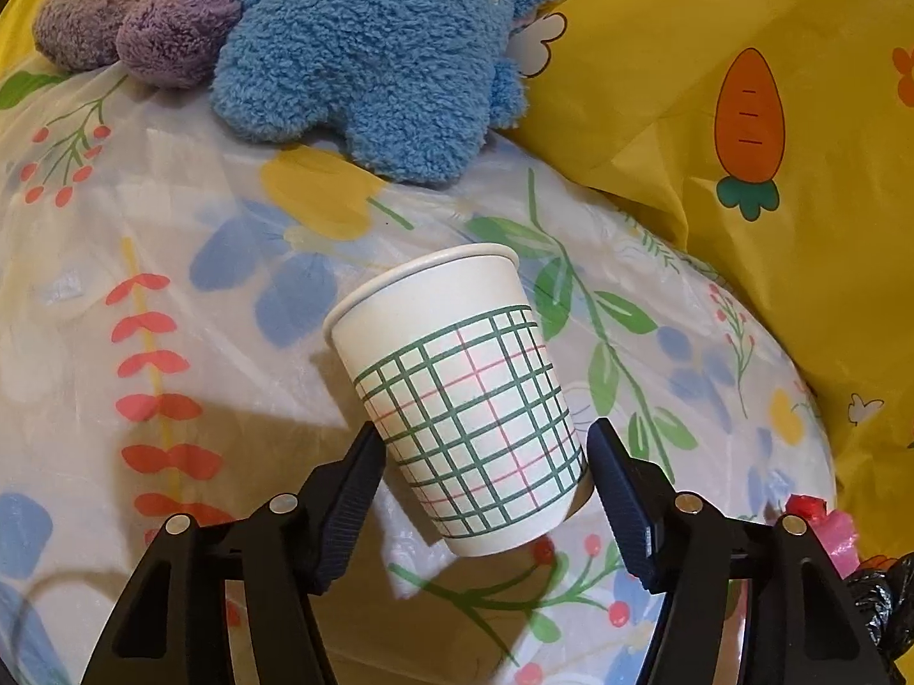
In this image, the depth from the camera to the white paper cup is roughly 3.6 inches.
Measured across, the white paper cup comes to 2.0 inches.
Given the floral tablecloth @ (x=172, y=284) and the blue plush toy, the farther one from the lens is the blue plush toy.
